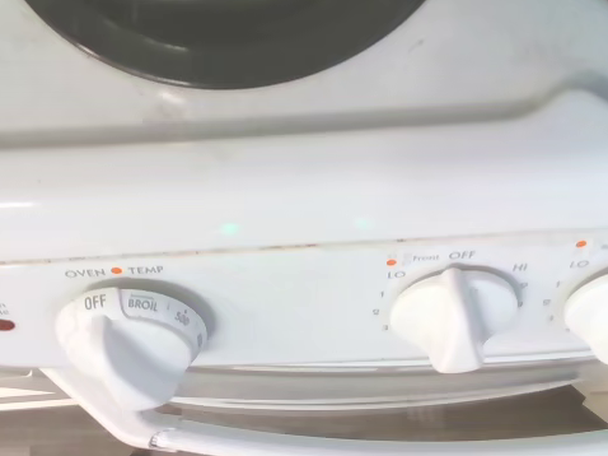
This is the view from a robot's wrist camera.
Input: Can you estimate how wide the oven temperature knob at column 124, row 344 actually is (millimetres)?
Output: 54 millimetres
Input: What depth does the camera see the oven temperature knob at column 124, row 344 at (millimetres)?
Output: 294 millimetres
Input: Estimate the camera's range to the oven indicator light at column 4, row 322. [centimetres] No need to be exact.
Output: 32 centimetres
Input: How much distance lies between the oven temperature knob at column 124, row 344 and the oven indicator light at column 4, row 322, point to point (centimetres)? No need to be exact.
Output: 6 centimetres
